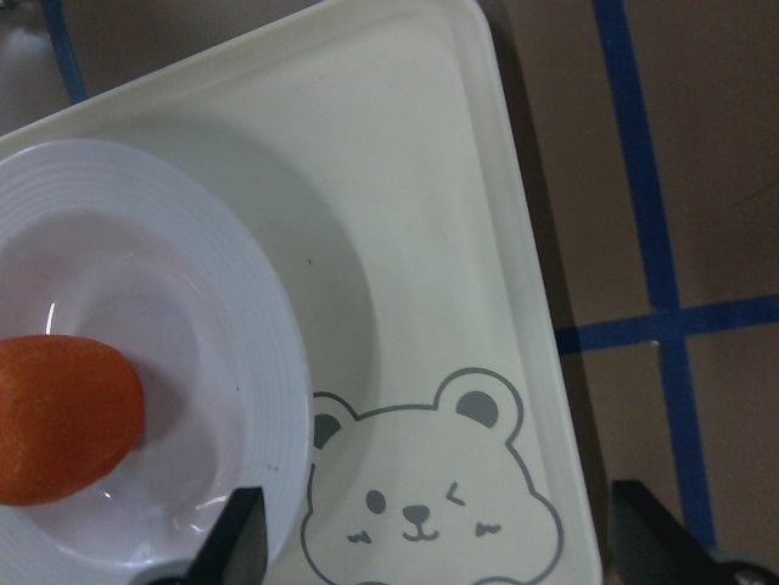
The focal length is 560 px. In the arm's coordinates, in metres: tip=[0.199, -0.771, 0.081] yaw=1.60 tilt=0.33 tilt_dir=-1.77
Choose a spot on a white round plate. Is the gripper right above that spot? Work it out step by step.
White round plate: at (123, 256)
Where the gripper would land: (478, 435)
Gap right in the image ~ -0.166 m
Gap up in the image ~ 0.076 m
Image right, in the arm's axes = (cos(yaw), sin(yaw)) = (cos(1.60), sin(1.60)) = (-0.029, 1.000)
Image up, in the arm's axes = (-sin(yaw), cos(yaw)) = (-1.000, -0.029)
Move = gap right * image right + gap up * image up = -0.166 * (-0.029, 1.000) + 0.076 * (-1.000, -0.029) = (-0.071, -0.168) m
Target = tip + move = (0.199, -0.771) + (-0.071, -0.168) = (0.128, -0.939) m
Distance to move = sqrt((-0.071)**2 + (-0.168)**2) = 0.182 m
Lined up (within 0.02 m)? 0.182 >= 0.02, so no
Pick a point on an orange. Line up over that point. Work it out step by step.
Orange: at (71, 393)
Where the gripper would land: (478, 435)
Gap right in the image ~ -0.160 m
Gap up in the image ~ 0.019 m
Image right, in the arm's axes = (cos(yaw), sin(yaw)) = (cos(1.60), sin(1.60)) = (-0.029, 1.000)
Image up, in the arm's axes = (-sin(yaw), cos(yaw)) = (-1.000, -0.029)
Move = gap right * image right + gap up * image up = -0.160 * (-0.029, 1.000) + 0.019 * (-1.000, -0.029) = (-0.014, -0.161) m
Target = tip + move = (0.199, -0.771) + (-0.014, -0.161) = (0.185, -0.932) m
Distance to move = sqrt((-0.014)**2 + (-0.161)**2) = 0.162 m
Lined up before moving (within 0.02 m)? 0.162 >= 0.02, so no
